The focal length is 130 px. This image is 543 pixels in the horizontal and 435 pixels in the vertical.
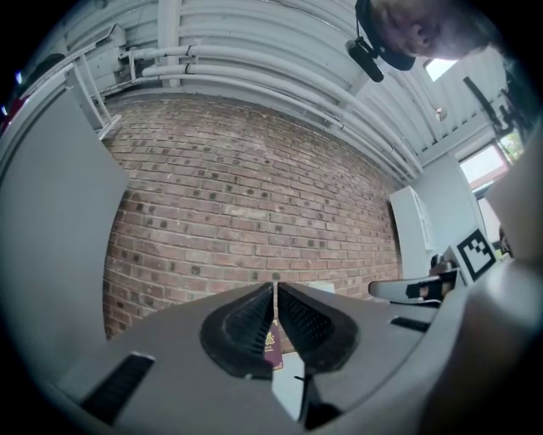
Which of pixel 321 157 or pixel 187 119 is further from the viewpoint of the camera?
pixel 321 157

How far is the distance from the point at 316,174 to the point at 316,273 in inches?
26.22

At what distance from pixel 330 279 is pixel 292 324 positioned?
0.719 m

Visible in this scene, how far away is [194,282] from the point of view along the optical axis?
1.481 feet

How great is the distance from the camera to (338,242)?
2.489 feet

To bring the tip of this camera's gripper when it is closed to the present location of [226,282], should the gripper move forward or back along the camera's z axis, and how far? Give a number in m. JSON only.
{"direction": "forward", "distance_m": 0.385}

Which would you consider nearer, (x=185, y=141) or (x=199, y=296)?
(x=199, y=296)

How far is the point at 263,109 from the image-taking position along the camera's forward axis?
963mm

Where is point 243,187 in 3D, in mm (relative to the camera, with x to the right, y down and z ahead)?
(-155, -158, 659)

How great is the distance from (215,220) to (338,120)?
4.856 feet

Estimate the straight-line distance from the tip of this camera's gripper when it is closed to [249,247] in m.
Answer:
0.487

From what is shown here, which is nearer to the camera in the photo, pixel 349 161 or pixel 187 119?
pixel 187 119

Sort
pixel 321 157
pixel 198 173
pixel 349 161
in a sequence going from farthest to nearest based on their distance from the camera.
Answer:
pixel 349 161 > pixel 321 157 > pixel 198 173

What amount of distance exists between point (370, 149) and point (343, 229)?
134.1 cm

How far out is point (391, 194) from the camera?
43.57 inches

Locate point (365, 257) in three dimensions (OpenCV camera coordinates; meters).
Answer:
(0.685, 0.298, 0.808)

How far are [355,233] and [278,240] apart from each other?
2.022ft

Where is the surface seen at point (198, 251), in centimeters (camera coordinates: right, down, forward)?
(-32.3, 15.1, 49.4)

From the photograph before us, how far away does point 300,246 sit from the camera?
2.173 ft

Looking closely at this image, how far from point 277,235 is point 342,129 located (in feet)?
4.632

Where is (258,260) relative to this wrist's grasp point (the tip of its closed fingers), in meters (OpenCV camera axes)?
(-0.076, 0.148, 0.460)

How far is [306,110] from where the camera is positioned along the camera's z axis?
1.080m

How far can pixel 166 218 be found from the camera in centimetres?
48.4

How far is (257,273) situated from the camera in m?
0.549

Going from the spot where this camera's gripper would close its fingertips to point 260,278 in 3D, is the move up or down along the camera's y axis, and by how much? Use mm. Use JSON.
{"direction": "down", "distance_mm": 226}

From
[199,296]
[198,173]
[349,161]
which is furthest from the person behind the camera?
[349,161]

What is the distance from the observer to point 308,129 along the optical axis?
3.498 ft
